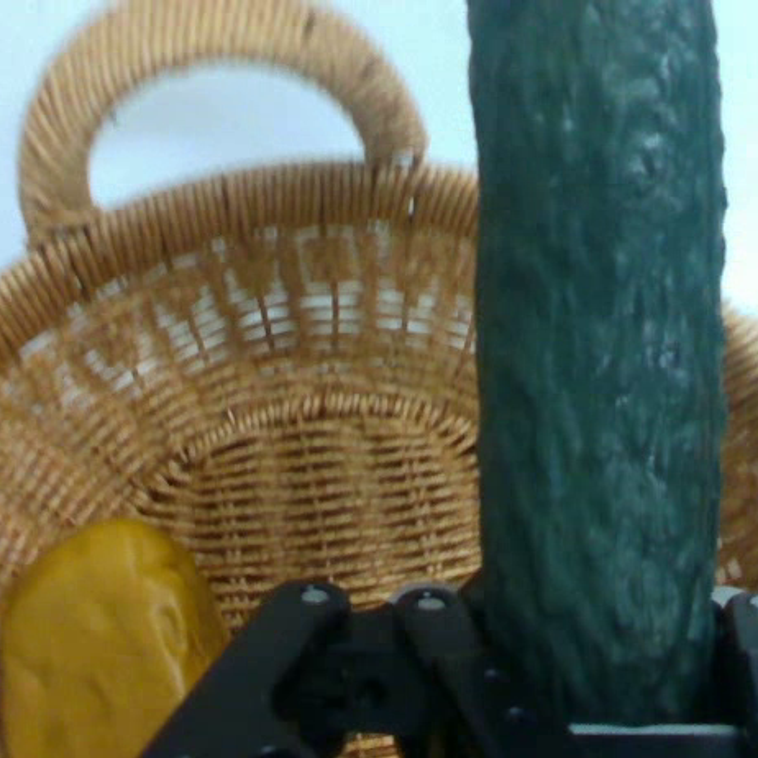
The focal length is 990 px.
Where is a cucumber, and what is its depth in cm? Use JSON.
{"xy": [596, 94], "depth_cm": 11.7}
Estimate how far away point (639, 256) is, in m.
0.12
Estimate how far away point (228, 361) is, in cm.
31.8
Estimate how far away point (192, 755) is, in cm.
10.2
